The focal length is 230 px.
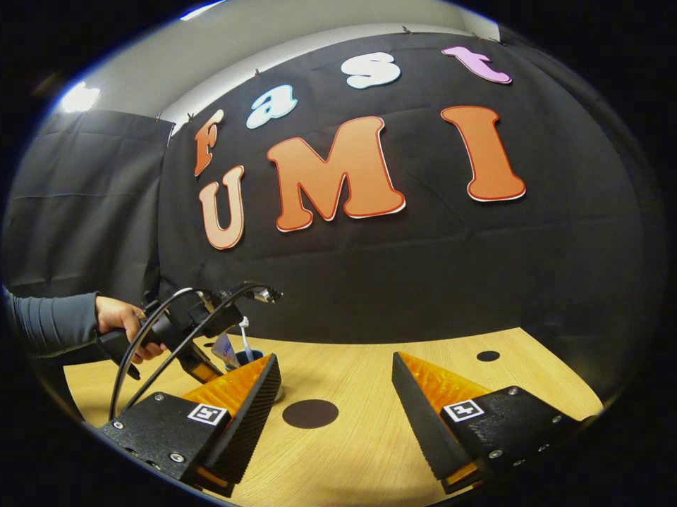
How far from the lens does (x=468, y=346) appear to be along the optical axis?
42.2 centimetres

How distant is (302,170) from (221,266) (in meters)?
0.484

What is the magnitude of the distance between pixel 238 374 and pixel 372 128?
22.95 inches

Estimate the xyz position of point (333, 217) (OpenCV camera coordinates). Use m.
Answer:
(-0.011, -0.100, 0.548)

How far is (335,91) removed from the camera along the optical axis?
50.4cm

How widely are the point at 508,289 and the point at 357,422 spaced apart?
17.22 inches

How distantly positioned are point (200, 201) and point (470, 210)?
3.002 feet

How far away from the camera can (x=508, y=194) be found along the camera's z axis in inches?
14.72

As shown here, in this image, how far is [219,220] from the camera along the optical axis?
72.8 cm

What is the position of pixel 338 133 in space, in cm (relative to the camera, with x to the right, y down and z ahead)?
(0.1, -35.1, 50.9)

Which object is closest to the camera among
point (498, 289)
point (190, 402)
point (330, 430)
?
point (190, 402)

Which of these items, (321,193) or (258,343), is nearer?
(321,193)

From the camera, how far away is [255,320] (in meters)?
0.702

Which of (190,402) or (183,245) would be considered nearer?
(190,402)

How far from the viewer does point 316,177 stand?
1.788 ft

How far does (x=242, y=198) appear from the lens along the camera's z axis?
0.663 metres

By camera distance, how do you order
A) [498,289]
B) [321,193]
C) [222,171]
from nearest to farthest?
[498,289] → [321,193] → [222,171]

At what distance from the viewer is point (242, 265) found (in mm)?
702

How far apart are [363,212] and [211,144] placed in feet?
2.400

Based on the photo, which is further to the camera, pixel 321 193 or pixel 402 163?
pixel 321 193

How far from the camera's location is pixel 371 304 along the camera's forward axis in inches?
21.58

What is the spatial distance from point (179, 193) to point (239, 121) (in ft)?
1.531

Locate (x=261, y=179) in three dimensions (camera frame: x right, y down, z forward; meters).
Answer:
(-0.229, -0.255, 0.622)
